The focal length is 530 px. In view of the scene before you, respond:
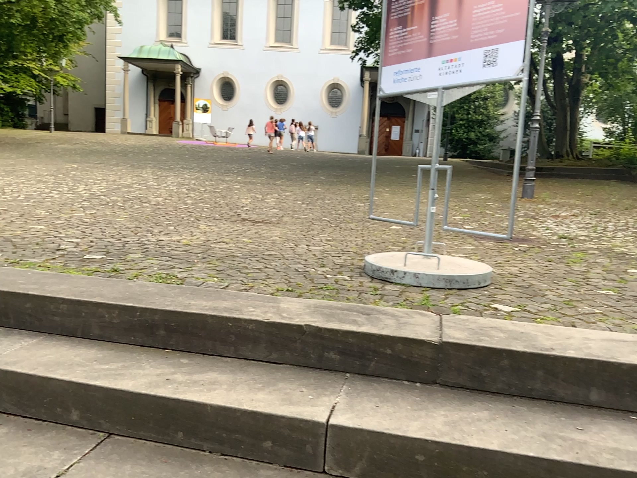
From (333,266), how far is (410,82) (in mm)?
1055

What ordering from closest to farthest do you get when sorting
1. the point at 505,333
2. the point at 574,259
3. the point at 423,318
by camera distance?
the point at 505,333, the point at 423,318, the point at 574,259

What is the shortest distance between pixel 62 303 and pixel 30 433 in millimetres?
530

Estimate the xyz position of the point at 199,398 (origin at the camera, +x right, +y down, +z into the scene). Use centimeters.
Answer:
(-32, 45, 151)

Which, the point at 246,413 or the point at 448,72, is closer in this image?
the point at 246,413

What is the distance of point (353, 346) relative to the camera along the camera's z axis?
1.71m

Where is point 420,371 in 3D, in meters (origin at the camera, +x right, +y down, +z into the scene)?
(0.33, 0.41, 1.66)

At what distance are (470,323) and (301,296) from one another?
0.72 meters

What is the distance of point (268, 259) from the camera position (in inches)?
122

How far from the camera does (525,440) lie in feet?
4.42

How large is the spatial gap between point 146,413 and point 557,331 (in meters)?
1.28

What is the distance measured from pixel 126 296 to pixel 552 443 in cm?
146

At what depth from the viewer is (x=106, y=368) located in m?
1.67

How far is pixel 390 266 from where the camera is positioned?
2555 millimetres

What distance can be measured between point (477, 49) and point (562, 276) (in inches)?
53.5

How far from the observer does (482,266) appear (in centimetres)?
263

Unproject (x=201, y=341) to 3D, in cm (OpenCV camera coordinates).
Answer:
(-38, 35, 183)

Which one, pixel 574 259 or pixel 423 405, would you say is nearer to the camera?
pixel 423 405

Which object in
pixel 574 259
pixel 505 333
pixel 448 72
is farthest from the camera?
pixel 574 259

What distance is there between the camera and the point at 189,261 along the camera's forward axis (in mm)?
2896

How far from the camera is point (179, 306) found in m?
1.91

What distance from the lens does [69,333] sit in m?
1.94
